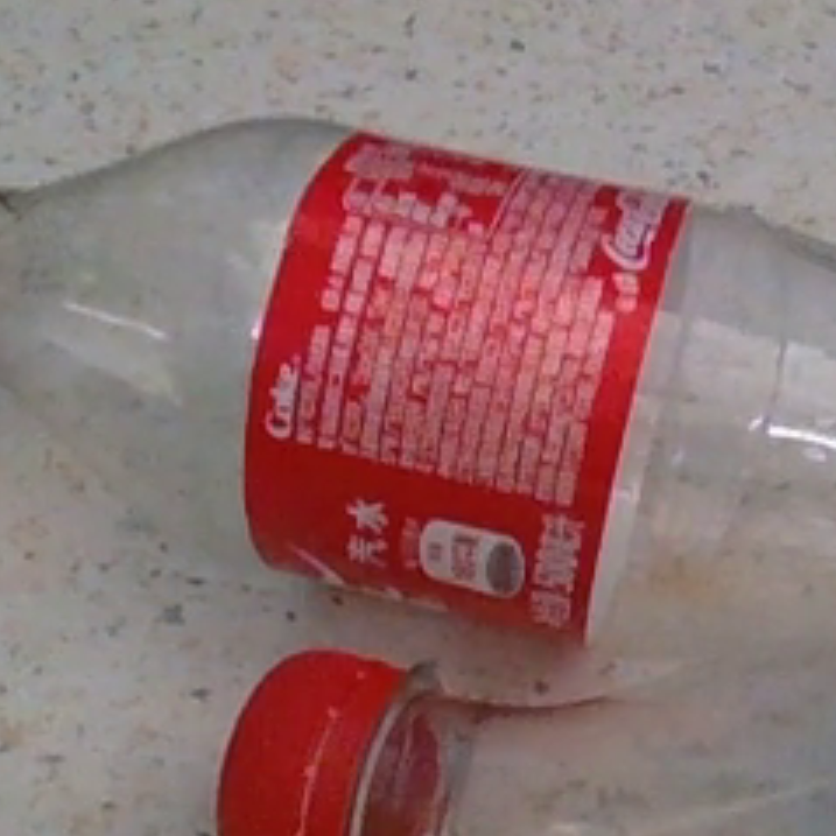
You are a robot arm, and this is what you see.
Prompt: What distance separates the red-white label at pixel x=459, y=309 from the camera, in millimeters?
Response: approx. 160 mm

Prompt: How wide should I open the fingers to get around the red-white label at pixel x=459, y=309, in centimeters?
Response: approx. 4.5 cm

